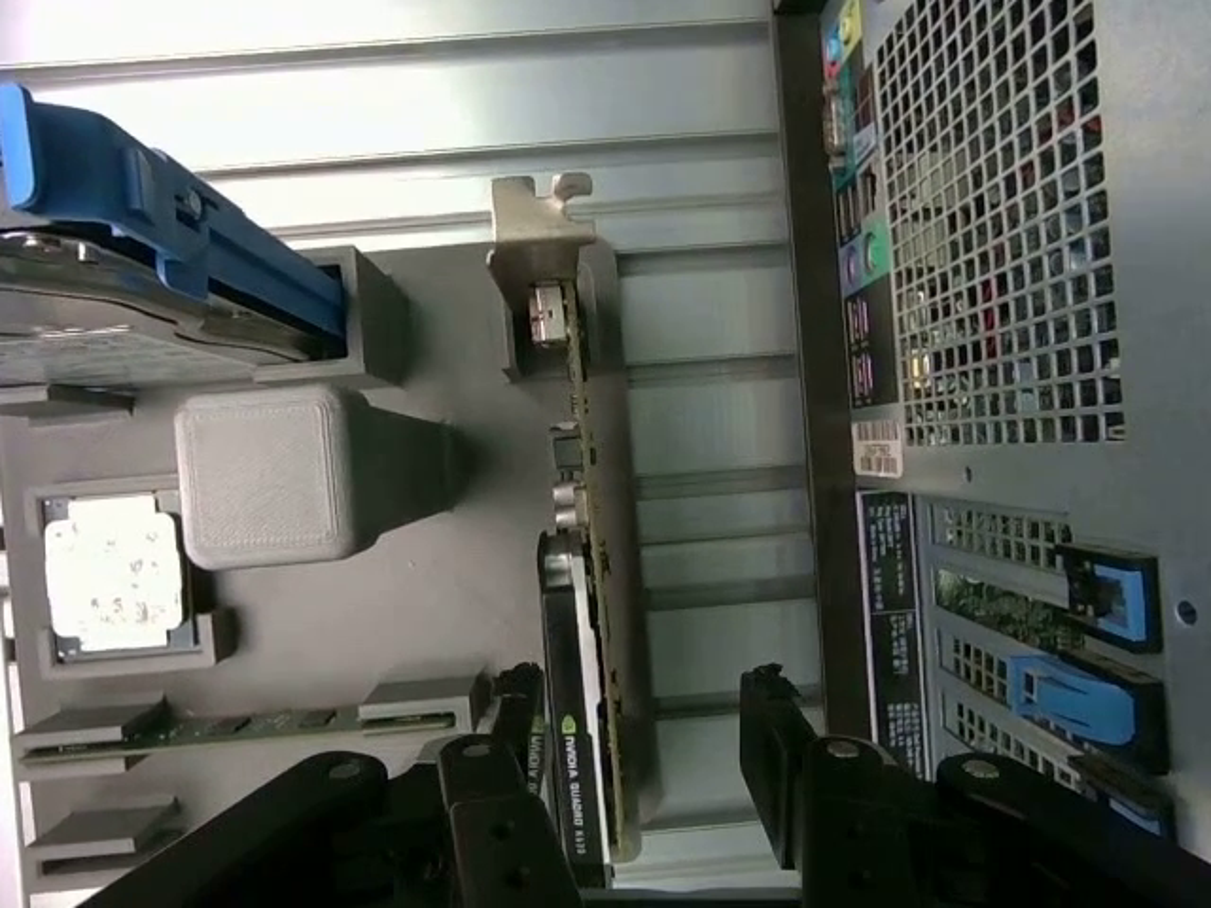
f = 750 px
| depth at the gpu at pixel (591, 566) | 185 mm |
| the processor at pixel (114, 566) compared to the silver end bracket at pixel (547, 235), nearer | the silver end bracket |
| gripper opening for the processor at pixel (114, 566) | 45 mm |
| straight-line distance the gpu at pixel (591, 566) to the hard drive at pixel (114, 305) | 114 mm |
